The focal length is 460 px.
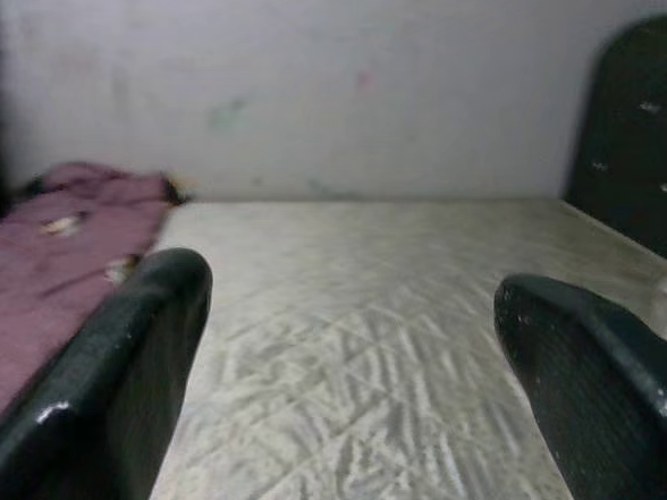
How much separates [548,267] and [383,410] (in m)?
0.660

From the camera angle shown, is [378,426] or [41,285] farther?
[41,285]

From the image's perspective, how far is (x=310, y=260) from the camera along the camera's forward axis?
1.113 metres

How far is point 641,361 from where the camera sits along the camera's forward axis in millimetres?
64

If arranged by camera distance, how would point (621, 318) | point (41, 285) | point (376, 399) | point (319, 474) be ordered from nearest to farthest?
1. point (621, 318)
2. point (319, 474)
3. point (376, 399)
4. point (41, 285)

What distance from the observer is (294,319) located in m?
0.874

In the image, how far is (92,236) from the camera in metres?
1.126

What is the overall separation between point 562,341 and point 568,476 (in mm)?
23

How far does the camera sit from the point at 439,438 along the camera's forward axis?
2.027 feet

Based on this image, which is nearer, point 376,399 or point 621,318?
point 621,318

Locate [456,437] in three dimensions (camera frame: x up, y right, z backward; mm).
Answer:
(-252, 165, -619)

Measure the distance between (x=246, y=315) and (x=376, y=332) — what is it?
0.814 ft

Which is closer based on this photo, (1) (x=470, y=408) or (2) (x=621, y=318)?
(2) (x=621, y=318)

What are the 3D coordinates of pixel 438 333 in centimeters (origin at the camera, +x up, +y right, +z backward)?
(-15.3, 19.0, -84.1)

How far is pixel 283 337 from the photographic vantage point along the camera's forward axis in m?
0.819

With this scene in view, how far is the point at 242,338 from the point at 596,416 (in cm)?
78.1

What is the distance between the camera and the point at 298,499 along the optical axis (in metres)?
0.530

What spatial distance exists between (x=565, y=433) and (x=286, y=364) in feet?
2.293

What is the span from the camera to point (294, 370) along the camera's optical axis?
28.99 inches

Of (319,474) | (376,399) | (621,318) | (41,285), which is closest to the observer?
(621,318)

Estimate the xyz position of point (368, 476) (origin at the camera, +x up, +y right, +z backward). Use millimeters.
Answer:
(-277, 41, -559)

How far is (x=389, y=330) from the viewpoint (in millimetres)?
847

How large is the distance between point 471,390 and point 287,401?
28.0cm
